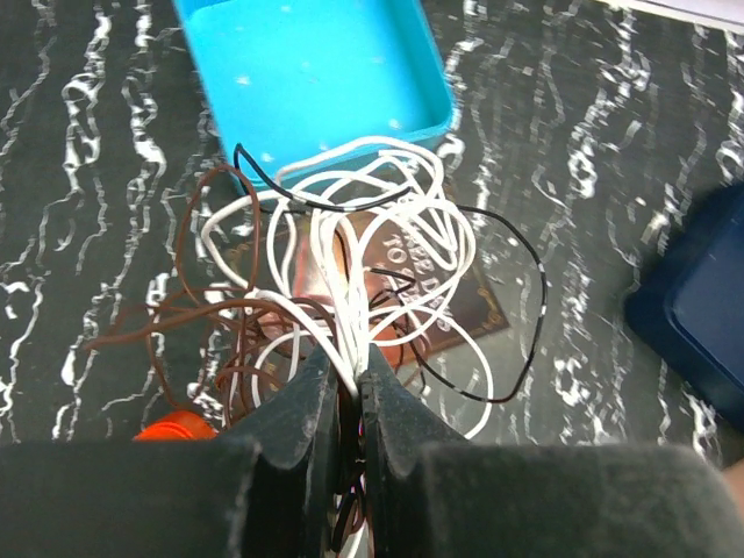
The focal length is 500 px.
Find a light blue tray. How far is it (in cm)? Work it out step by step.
Position in the image: (321, 69)
Edges: (205, 87), (448, 87)
Span in the image = 448 − 205 = 243 px
Actual span ≈ 20.6 cm
Depth = focal length × actual span ÷ span in the image = 500 × 20.6 ÷ 243 = 42.4 cm
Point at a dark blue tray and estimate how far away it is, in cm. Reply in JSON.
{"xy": [742, 308], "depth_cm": 47.4}
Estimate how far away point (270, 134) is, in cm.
43.2
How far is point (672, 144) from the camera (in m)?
0.485
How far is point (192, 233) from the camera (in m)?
0.419
